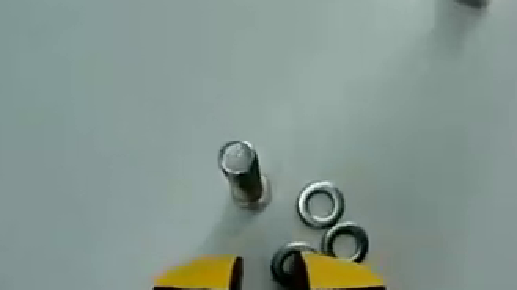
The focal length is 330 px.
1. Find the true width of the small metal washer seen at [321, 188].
0.019 metres
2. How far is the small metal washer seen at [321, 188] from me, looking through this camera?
0.136 metres
